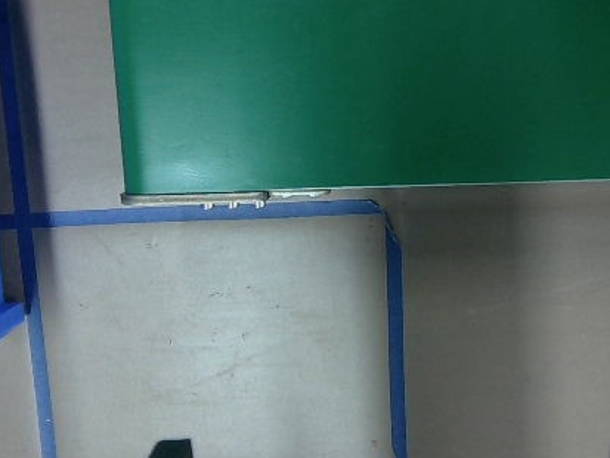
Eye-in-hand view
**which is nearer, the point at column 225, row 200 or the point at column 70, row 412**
The point at column 225, row 200 is nearer the lens.

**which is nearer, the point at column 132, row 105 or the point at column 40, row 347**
The point at column 132, row 105 is nearer the lens.

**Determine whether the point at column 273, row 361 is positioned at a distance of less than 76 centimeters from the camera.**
Yes

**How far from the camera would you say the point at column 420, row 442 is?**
The depth is 46.9 centimeters.

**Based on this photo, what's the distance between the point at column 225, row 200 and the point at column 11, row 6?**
Close to 19.4 centimeters.

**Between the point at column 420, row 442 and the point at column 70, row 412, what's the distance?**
It comes to 23.9 centimeters.

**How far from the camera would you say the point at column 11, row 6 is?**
Approximately 43.4 centimeters.

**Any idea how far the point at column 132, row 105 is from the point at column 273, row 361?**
That's roughly 19.4 centimeters.

